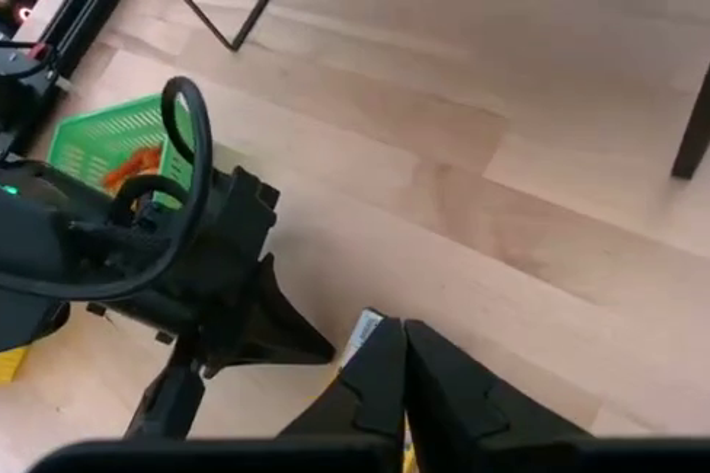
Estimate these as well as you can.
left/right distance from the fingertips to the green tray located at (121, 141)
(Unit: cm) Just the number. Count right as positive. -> -24.7
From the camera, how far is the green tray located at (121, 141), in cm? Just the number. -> 45.8
